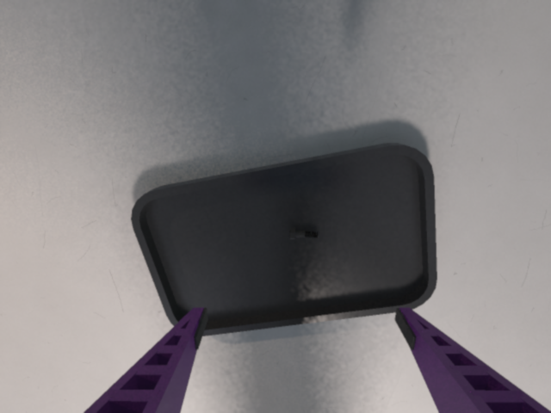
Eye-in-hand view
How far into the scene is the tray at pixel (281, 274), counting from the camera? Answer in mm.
229 mm

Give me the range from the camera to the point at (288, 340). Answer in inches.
10.0 in

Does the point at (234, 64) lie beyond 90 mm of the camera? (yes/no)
yes

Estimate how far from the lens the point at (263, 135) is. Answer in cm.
19.8 cm

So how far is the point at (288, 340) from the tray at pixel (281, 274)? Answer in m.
0.069 m

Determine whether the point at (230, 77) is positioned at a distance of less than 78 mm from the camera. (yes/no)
no

